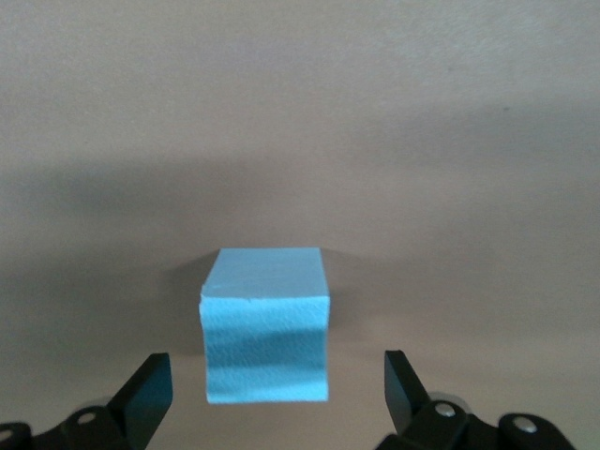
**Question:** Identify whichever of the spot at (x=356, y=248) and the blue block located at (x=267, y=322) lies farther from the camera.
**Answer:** spot at (x=356, y=248)

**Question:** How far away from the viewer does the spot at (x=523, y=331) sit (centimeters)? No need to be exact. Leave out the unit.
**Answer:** 24

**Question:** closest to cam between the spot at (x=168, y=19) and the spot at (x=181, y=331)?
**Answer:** spot at (x=168, y=19)

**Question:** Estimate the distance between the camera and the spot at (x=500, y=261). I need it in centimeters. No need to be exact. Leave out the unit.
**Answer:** 22

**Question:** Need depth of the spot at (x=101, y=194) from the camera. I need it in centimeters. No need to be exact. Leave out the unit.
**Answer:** 20

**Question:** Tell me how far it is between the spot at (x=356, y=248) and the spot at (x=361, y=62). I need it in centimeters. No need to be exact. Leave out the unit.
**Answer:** 10

